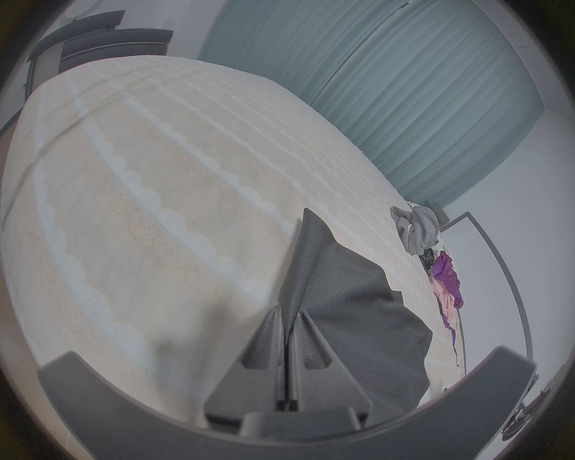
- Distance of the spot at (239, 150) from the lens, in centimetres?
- Around 18.9 cm
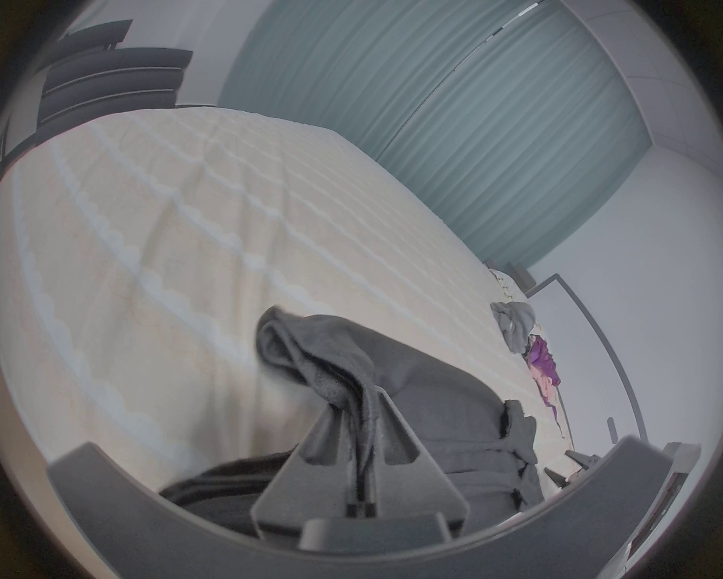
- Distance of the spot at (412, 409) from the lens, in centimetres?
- Around 16.8 cm
